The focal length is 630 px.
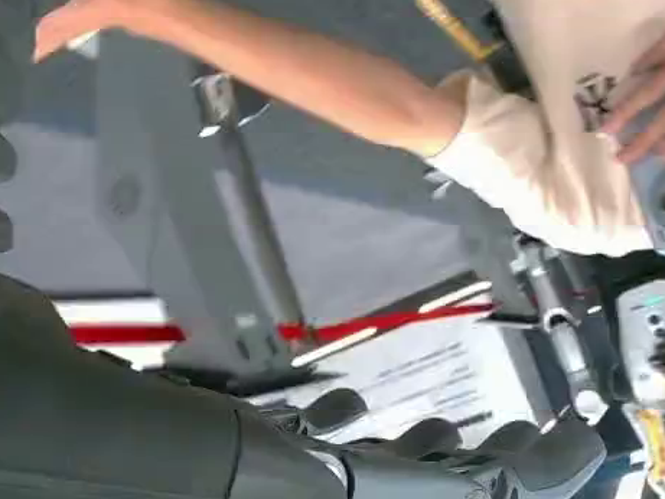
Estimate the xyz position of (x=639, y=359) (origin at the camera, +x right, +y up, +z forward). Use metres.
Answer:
(0.901, -0.324, 1.708)

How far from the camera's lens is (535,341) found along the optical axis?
7759 mm

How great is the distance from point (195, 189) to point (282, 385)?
0.483 meters

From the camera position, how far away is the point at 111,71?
154.9cm

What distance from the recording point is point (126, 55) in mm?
1526

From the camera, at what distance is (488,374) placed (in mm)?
7141

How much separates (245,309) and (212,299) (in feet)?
0.264

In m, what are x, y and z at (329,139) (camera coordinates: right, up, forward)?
(-0.001, 0.490, 2.847)

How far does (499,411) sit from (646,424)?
5624 mm

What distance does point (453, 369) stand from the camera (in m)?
7.139

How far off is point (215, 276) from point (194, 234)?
0.336ft

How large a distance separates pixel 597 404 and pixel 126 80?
1.586 m

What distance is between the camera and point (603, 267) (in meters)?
1.837

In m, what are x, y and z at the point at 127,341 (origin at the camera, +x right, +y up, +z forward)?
(-0.431, -0.199, 1.419)

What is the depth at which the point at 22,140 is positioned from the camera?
2.152 meters

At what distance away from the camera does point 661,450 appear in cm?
165.7

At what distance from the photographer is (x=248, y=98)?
231.2cm
